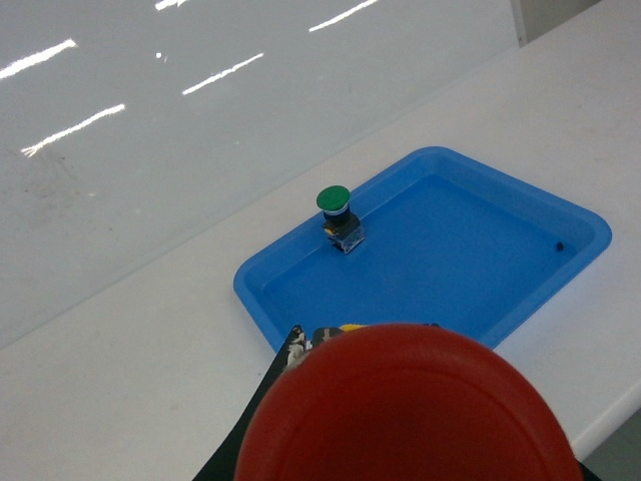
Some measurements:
From the camera's viewpoint, the closer of the point at 214,244 and the point at 477,50 is the point at 214,244.
The depth offset of the point at 337,178 relative to the point at 158,425 is 202 mm.
Of the point at 404,311 and the point at 454,25, the one with the larger depth is the point at 454,25.
In this image, the depth of the point at 598,48 is roughly 663 mm.
